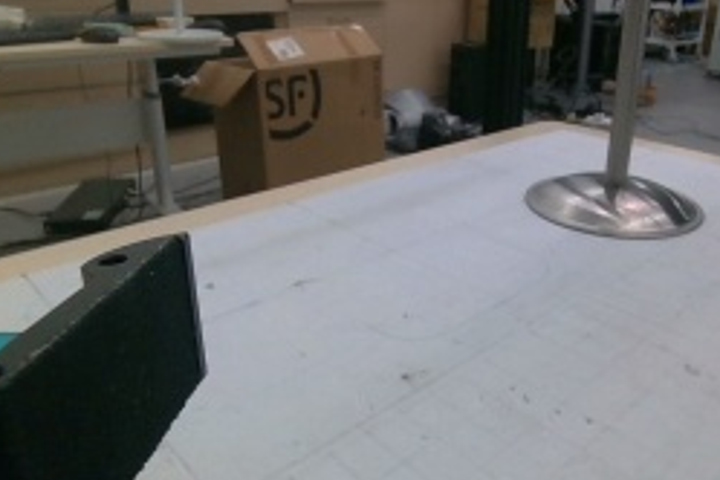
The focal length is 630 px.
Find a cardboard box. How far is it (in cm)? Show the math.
Position in the image: (293, 99)
Endpoints: (215, 120), (379, 81)
Span in the image = sqrt((379 - 215)^2 + (120 - 81)^2) = 169 px
Real span ≈ 52.1 cm
Distance from the camera = focal length * real span / span in the image = 630 * 52.1 / 169 = 194.2 cm
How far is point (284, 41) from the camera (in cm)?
187.4
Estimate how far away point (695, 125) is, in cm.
321.4
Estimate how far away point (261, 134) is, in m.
1.776
